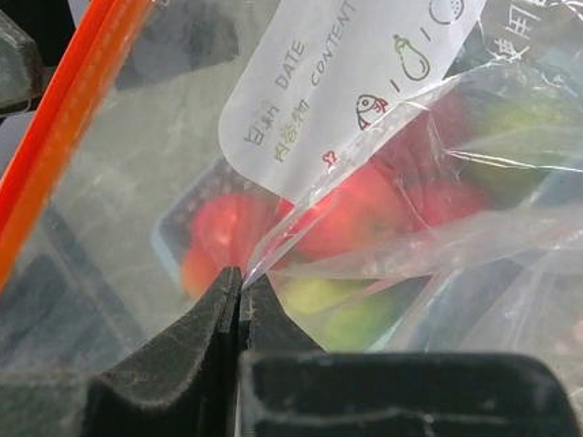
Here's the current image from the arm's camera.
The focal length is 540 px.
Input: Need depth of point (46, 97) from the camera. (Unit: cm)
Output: Around 12.5 cm.
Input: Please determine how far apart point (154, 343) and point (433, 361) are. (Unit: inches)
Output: Around 2.6 in.
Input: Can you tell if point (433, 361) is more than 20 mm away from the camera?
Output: Yes.
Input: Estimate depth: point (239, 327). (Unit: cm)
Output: Around 10.2 cm.
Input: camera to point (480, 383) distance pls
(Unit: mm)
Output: Around 34 mm.
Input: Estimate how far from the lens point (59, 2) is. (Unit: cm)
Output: Around 21.8 cm.
